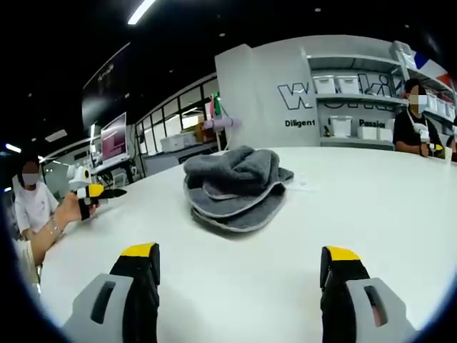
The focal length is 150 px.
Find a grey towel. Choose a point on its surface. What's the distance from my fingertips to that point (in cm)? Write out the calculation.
Where the fingertips would meet: at (249, 240), depth ≈ 12.8 cm
Grey towel: at (233, 189), depth ≈ 28.0 cm
Ahead = object depth − fingertip depth = 28.0 − 12.8 = 15.2 cm
Right of the fingertips ≈ -1.7 cm
Down from the fingertips ≈ -3.5 cm
Total distance = √(ahead² + right² + down²) = √(15.2² + (-1.7)² + (-3.5)²) = 15.7 cm
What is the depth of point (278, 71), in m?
2.052
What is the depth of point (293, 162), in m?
0.516
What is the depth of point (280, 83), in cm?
212.7
